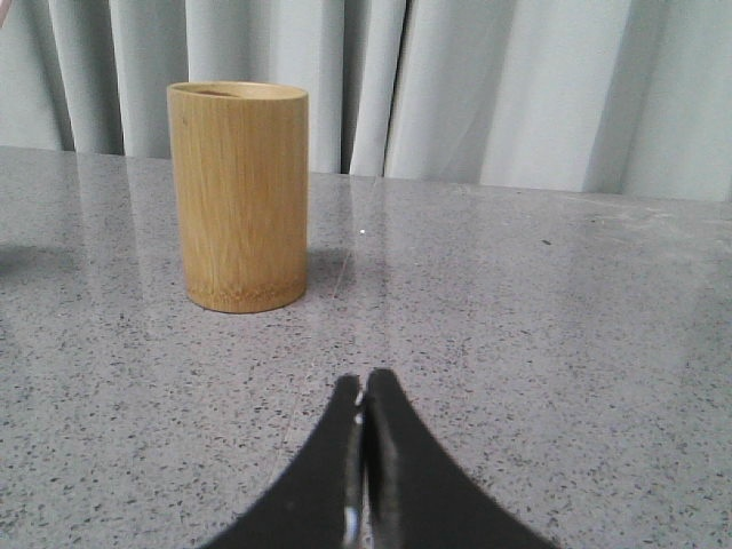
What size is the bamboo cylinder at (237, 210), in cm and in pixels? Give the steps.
Actual span ~ 14.4 cm
Opposite edges: (237, 82), (237, 311)
Span in pixels = 311 - 82 = 229 px
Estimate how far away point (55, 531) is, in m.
0.20
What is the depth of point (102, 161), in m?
0.67
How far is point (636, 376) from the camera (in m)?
0.30
